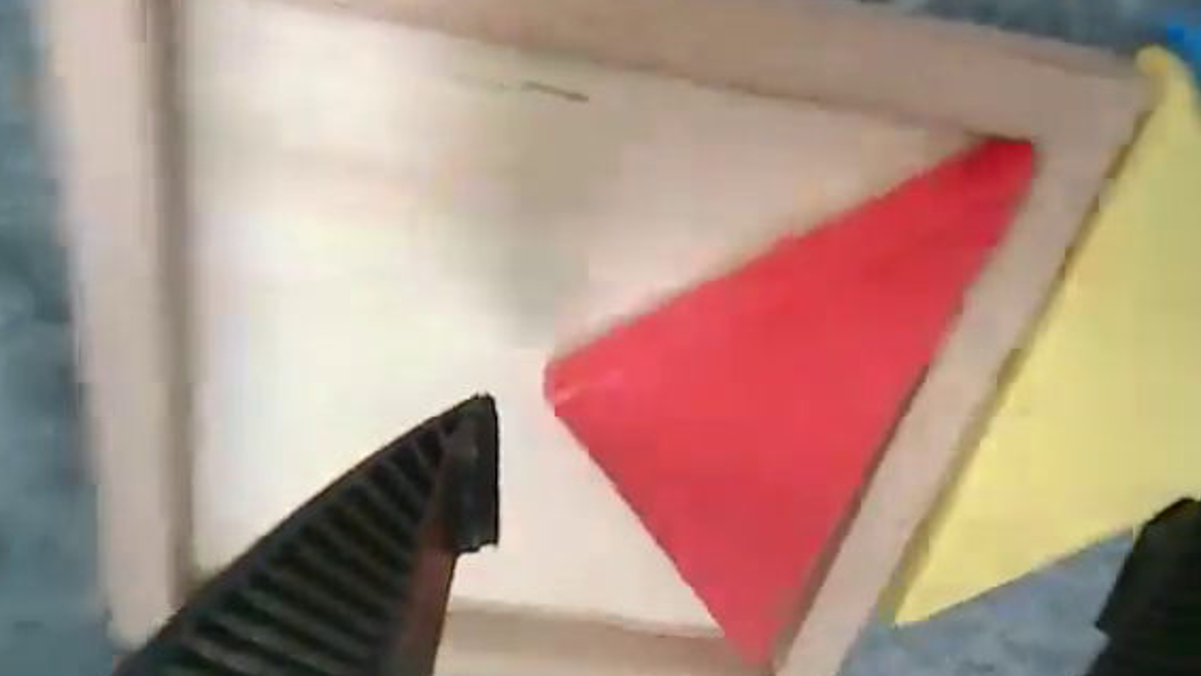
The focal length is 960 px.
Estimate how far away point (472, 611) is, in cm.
16.6
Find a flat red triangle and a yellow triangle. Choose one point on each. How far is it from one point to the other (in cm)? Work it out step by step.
Flat red triangle: at (768, 407), depth ≈ 13.5 cm
Yellow triangle: at (1087, 387), depth ≈ 13.4 cm
Offset in the image plane ≈ 4.4 cm
Depth offset = 13.5 − 13.4 = 0.1 cm
Total distance = √(offset in the image plane² + depth offset²) = √(4.4² + 0.1²) = 4.4 cm
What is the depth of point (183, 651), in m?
0.084
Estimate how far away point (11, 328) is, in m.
0.136
